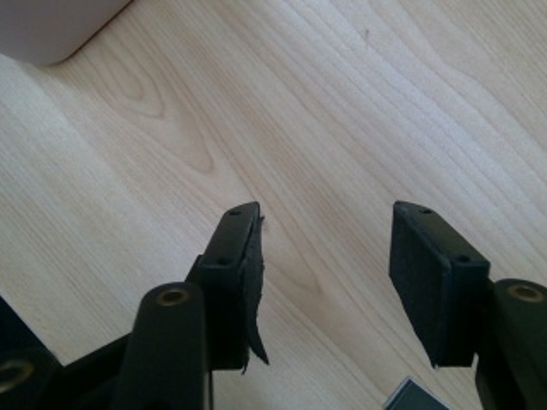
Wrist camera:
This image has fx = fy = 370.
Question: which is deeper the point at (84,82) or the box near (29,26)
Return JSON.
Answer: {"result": "point at (84,82)"}

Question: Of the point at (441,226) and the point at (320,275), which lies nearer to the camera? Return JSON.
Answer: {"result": "point at (441,226)"}

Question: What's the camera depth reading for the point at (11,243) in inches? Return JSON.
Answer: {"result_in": 7.5}

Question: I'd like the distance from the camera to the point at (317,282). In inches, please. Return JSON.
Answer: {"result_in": 7.1}

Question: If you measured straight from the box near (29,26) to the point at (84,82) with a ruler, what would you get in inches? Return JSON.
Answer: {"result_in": 1.4}

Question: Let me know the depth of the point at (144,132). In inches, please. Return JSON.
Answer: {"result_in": 7.4}

